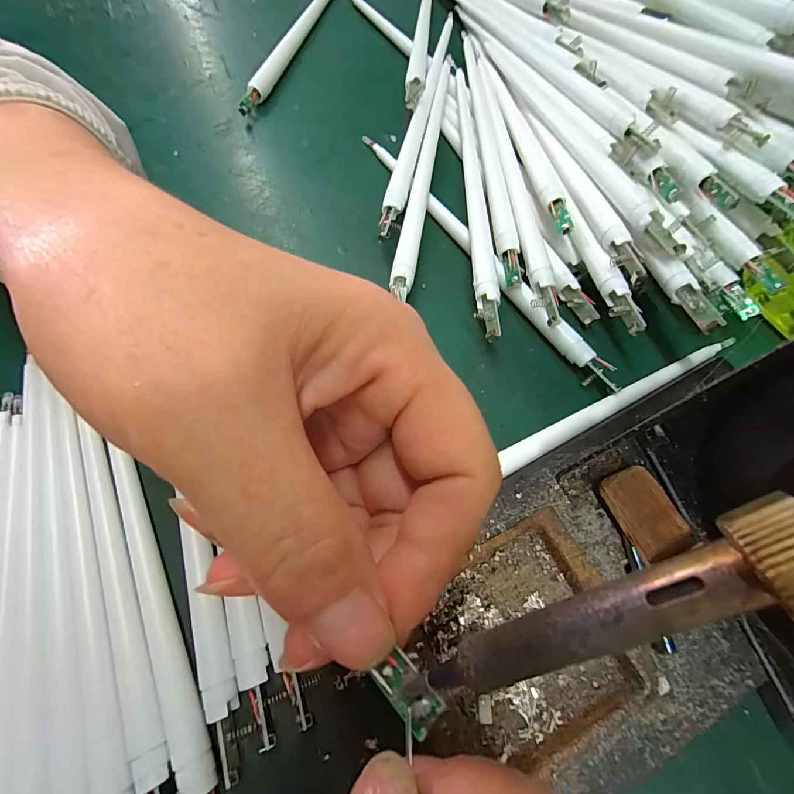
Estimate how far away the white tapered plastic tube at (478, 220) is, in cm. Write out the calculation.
Edge pixels: (463, 74), (487, 340)
Physical size ≈ 14.6 cm
Size in the image = √((487 - 463)² + (340 - 74)²) = 267 px
Focal length ≈ 400 px
Distance from the camera = focal length · physical size / size in the image = 400 · 14.6 / 267 = 21.9 cm
